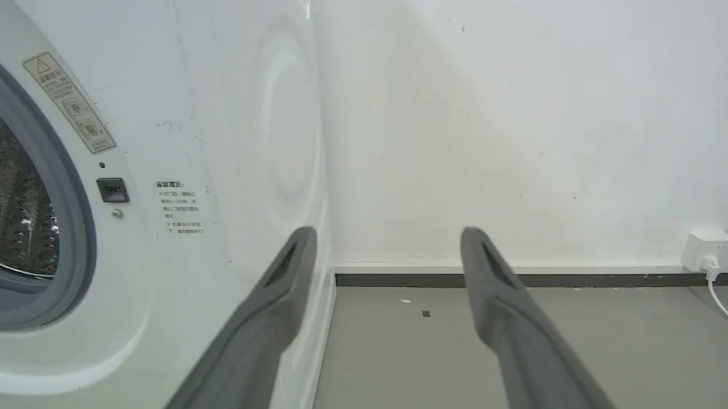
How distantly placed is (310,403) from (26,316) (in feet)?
1.367

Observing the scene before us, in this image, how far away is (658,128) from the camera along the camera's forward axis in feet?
2.417

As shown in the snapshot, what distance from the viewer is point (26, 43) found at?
0.275m

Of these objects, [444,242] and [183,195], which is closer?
[183,195]

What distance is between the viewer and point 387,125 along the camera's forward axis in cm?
77.4

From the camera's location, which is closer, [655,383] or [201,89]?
[201,89]

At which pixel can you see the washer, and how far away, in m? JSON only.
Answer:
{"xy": [205, 138], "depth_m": 0.277}

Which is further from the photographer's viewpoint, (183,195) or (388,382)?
(388,382)

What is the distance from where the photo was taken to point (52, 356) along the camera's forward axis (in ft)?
1.370

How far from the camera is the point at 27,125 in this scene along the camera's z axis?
0.300m

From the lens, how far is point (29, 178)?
563 mm

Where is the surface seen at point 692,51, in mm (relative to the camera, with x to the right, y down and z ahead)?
(644, -302, 673)

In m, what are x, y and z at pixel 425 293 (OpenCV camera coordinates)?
(0.153, 0.226, 0.906)

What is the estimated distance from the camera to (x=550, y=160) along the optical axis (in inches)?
30.69

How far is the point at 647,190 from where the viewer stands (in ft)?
2.600

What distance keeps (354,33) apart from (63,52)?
539 mm

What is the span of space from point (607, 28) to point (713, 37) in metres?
0.215

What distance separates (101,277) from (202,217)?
15.4 cm
